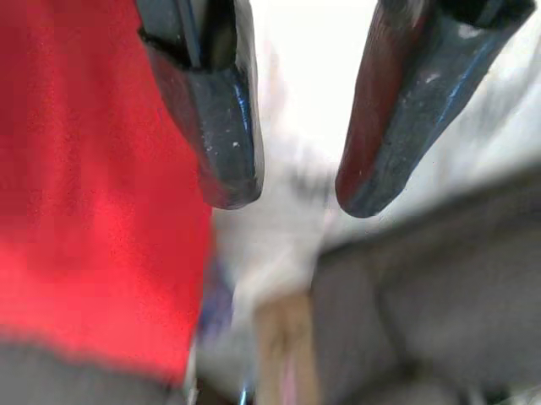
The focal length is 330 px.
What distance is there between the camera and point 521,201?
77.6cm

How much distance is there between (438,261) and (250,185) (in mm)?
837

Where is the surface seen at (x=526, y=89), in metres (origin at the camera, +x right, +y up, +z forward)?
(0.536, 0.251, 0.696)

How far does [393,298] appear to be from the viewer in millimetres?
809

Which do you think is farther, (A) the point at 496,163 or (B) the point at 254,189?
(A) the point at 496,163

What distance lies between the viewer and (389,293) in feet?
2.682

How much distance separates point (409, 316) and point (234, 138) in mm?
830

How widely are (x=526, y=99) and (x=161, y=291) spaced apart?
0.835 metres

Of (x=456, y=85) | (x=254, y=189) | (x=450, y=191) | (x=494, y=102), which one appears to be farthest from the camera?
(x=450, y=191)

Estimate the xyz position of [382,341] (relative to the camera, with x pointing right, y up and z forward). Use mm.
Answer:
(257, -317, 782)

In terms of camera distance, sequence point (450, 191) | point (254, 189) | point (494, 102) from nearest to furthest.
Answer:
point (254, 189) → point (494, 102) → point (450, 191)

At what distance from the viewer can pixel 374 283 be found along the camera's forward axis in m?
0.847

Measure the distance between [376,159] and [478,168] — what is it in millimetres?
914

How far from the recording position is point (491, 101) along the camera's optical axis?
0.712m

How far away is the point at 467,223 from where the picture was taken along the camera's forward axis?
0.810 m

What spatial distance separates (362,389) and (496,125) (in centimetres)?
68.4

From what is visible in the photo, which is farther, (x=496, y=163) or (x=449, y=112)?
(x=496, y=163)

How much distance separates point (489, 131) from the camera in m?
0.764

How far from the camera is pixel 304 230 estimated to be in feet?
3.036

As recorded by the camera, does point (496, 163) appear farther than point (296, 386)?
No

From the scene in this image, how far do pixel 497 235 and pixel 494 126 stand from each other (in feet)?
0.833

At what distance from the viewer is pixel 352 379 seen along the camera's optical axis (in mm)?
777

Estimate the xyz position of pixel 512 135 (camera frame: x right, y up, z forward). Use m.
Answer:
(0.563, 0.171, 0.773)
